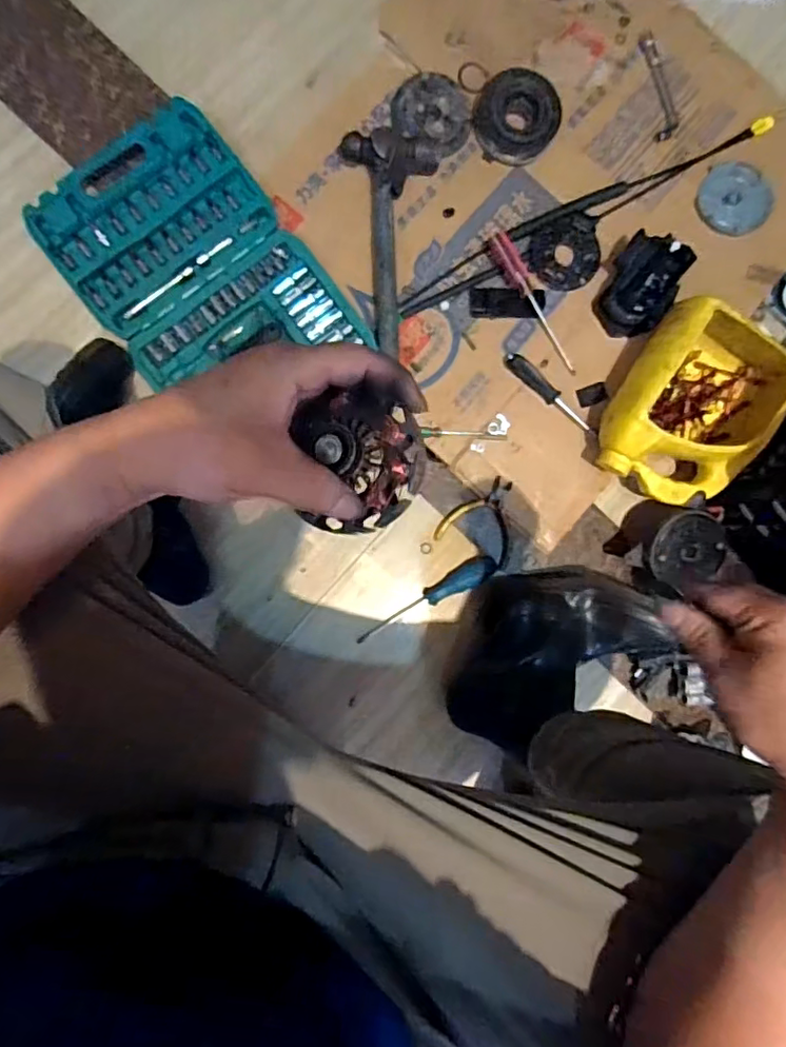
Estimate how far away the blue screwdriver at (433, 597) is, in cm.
75.7
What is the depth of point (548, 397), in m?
0.767
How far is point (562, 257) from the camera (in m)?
0.772
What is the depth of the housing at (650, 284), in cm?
76.4
